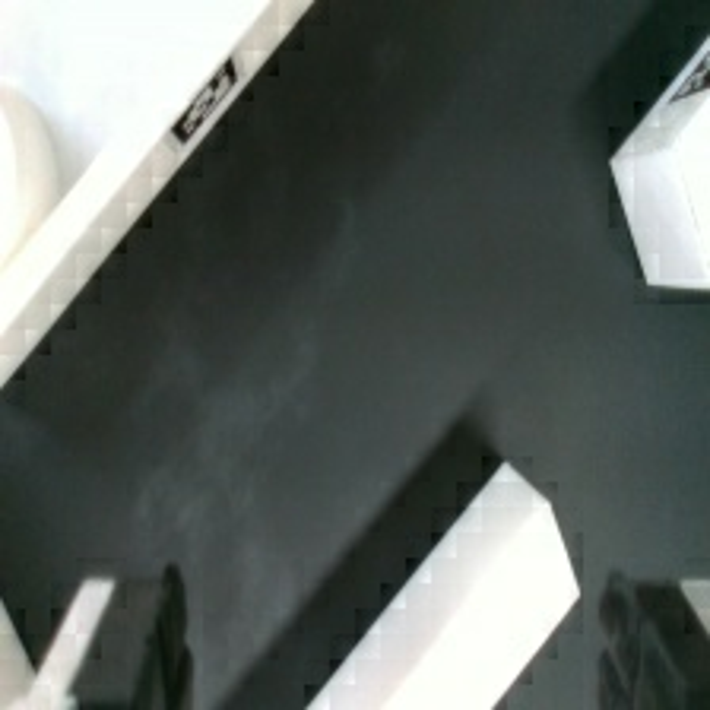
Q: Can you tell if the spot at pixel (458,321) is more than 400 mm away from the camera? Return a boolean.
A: False
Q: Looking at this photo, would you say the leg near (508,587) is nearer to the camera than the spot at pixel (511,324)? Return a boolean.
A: True
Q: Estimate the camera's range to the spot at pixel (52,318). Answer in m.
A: 0.149 m.
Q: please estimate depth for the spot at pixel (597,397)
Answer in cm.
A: 18.5 cm.
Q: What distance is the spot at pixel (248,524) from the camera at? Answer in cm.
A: 16.2 cm.
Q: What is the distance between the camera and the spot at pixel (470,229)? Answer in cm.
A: 17.3 cm.
